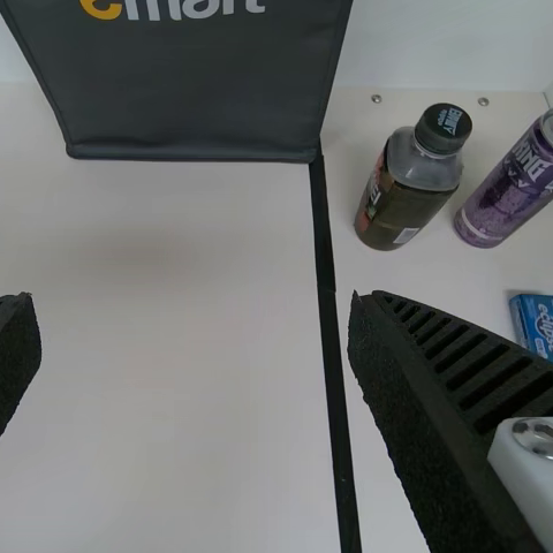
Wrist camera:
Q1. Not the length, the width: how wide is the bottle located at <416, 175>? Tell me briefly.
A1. Around 2.7 in, I'd say.

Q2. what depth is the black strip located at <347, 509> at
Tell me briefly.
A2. Around 15.3 in.

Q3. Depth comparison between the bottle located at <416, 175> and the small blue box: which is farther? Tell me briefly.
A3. I'd go with the small blue box.

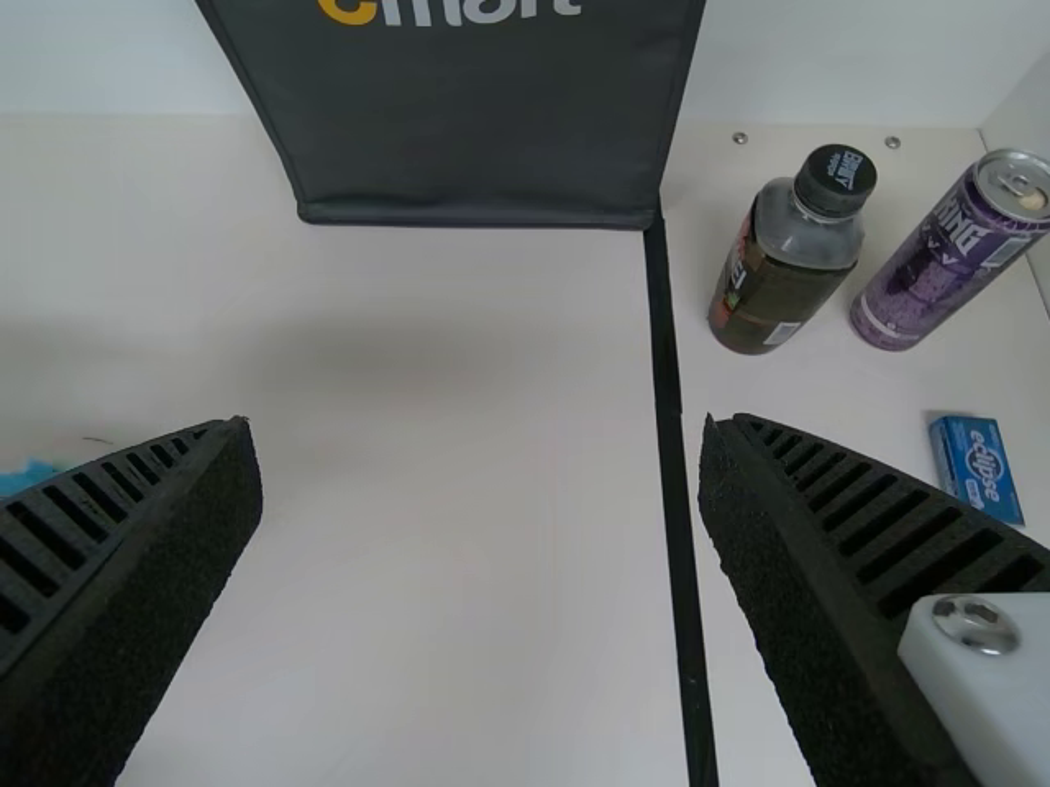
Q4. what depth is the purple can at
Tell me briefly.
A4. Around 14.4 in.

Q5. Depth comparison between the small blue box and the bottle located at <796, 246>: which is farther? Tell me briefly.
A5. I'd go with the small blue box.

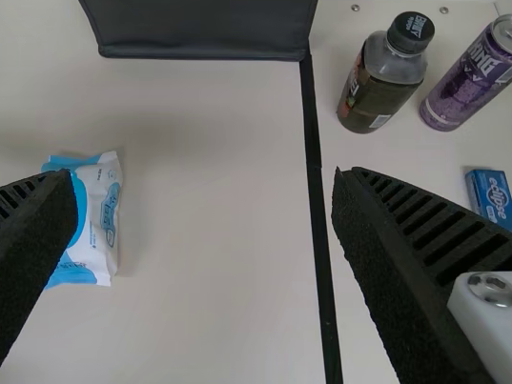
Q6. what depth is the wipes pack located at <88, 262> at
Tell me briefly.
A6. Around 15.1 in.

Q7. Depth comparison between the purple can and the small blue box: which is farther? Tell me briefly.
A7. I'd go with the small blue box.

